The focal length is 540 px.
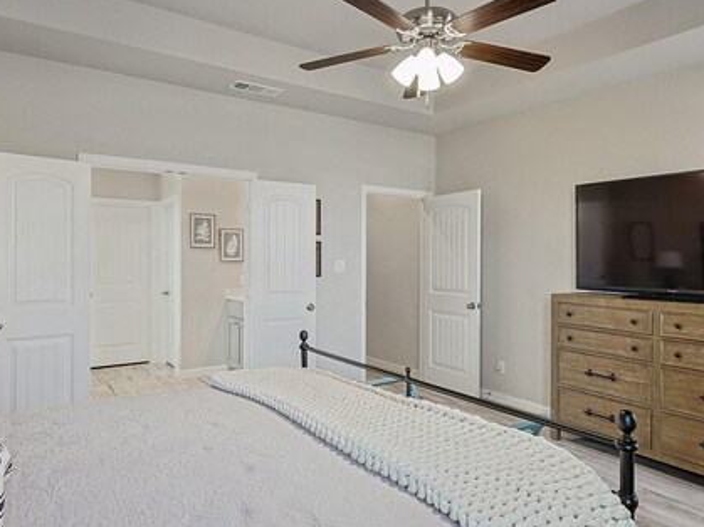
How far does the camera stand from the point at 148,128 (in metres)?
3.89

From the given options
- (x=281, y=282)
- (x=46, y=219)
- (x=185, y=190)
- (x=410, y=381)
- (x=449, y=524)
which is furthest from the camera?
(x=185, y=190)

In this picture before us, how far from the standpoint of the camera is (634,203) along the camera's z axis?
3543 mm

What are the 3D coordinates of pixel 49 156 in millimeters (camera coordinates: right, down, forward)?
(-1959, -691, 3513)

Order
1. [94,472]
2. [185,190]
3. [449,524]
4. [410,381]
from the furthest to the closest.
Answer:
[185,190] → [410,381] → [94,472] → [449,524]

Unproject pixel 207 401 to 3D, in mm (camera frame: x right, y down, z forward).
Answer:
(-605, 582, 2253)

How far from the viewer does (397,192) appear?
17.1 ft

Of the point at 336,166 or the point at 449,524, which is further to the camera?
the point at 336,166

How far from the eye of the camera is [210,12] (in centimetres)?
341

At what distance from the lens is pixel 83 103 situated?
3640 millimetres

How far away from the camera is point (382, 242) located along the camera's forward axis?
6.47 meters

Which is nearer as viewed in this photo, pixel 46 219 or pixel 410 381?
pixel 410 381

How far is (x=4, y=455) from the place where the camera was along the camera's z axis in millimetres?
1474

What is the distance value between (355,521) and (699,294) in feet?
9.42

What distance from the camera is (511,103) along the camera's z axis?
4.34 metres

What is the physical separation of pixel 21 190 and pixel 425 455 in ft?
9.82

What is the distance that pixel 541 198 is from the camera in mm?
4421

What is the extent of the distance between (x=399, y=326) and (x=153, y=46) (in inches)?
154

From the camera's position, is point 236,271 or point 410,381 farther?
point 236,271

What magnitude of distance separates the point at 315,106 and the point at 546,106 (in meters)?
1.90

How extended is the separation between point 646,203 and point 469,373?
2046 millimetres

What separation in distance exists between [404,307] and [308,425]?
433 cm

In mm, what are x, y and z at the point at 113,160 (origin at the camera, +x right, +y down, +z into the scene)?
(-1640, -710, 3724)
